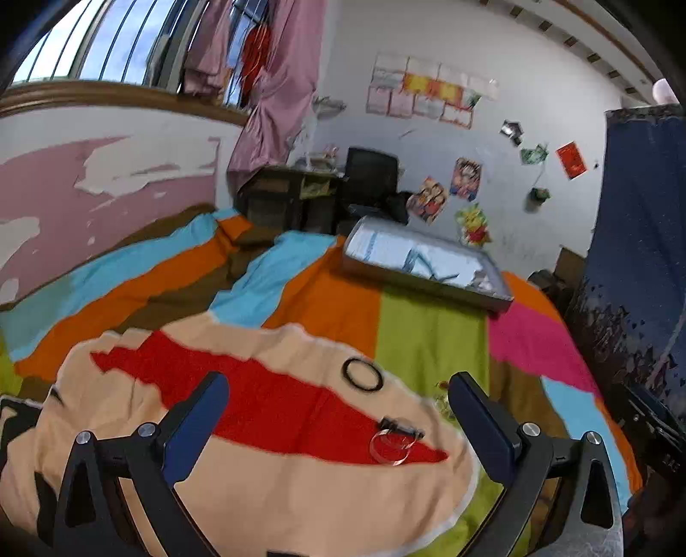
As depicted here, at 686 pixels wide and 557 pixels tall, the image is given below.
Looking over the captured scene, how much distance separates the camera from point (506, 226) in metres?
2.009

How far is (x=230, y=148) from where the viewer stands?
1.083m

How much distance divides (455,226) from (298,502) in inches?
94.21

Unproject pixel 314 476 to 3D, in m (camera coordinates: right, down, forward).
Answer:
(-0.022, 0.165, 0.204)

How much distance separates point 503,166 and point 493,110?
555 mm

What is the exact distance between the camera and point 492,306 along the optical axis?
44.4cm

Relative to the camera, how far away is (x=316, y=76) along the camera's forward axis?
140.5 centimetres

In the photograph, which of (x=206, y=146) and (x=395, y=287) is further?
(x=206, y=146)

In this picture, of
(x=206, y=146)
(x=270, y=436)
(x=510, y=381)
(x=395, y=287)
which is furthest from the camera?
(x=206, y=146)

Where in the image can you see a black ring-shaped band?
[362, 374]

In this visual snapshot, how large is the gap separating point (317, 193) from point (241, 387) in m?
1.480

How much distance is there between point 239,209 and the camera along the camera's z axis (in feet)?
4.244

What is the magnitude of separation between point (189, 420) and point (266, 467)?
177 mm

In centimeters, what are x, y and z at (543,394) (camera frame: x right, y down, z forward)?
(36.4, 17.1, 34.2)

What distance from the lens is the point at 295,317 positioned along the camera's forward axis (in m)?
0.401

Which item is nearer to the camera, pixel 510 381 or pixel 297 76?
pixel 510 381

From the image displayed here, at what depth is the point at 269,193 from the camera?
122.4 cm

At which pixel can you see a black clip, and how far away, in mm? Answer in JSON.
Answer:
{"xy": [392, 441], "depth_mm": 261}

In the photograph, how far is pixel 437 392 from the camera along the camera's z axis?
348 millimetres
